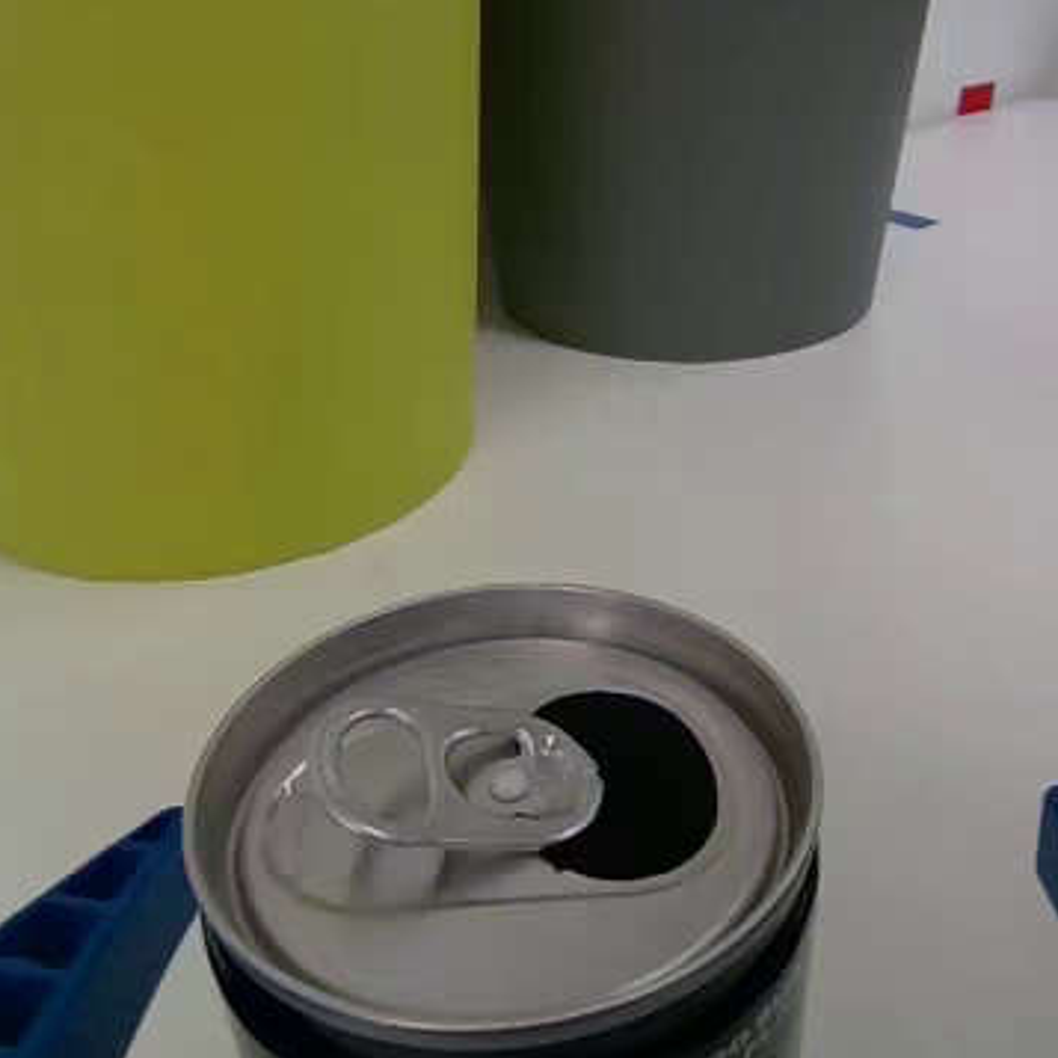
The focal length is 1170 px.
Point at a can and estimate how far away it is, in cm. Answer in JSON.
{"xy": [514, 979], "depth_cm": 8.1}
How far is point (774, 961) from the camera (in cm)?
8.9
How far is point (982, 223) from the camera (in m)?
0.57
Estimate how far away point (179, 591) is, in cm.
30.8
